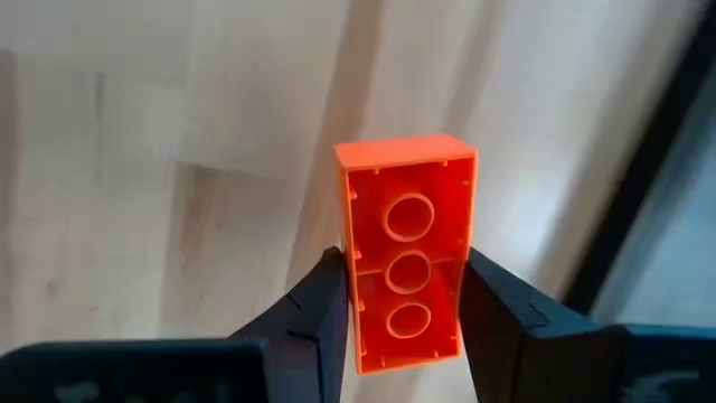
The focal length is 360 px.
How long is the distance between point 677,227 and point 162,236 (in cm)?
23.7

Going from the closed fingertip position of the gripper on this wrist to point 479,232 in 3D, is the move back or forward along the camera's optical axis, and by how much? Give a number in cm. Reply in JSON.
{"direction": "forward", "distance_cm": 4.4}

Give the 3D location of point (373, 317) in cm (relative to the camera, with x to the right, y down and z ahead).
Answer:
(0.2, 3.1, 9.9)

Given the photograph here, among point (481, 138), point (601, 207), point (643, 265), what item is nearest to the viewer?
point (481, 138)

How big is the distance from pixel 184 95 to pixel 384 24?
0.064m

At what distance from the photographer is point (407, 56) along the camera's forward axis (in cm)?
11.9

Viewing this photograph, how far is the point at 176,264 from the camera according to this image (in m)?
0.124

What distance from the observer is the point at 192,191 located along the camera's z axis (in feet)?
0.381

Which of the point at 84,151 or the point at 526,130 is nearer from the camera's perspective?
the point at 84,151

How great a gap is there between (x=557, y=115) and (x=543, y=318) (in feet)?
0.345

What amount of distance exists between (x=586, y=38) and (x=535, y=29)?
0.076ft

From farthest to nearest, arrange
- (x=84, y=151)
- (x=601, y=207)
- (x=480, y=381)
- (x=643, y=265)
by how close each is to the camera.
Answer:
(x=643, y=265) > (x=601, y=207) > (x=84, y=151) > (x=480, y=381)

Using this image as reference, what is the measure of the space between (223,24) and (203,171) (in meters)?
0.044

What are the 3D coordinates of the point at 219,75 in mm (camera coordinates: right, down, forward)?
(-43, -37, 106)

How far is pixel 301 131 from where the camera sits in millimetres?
118

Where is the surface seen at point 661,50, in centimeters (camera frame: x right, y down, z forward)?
(11.9, -6.1, 14.4)

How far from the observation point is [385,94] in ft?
0.398

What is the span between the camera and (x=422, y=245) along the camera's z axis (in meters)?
0.093

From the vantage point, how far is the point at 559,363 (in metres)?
0.051

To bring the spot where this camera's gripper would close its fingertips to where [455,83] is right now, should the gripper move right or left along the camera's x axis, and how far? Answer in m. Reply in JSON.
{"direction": "right", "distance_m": 0.021}

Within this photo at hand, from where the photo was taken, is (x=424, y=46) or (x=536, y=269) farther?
(x=536, y=269)

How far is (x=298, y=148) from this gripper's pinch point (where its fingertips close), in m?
0.050

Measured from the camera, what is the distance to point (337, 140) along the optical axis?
12.3cm

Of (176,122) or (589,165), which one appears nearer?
(176,122)

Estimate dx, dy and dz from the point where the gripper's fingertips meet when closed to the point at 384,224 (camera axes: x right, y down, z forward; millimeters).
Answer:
(-6, -13, -22)

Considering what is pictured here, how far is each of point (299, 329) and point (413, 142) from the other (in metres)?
0.055

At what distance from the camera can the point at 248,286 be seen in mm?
134
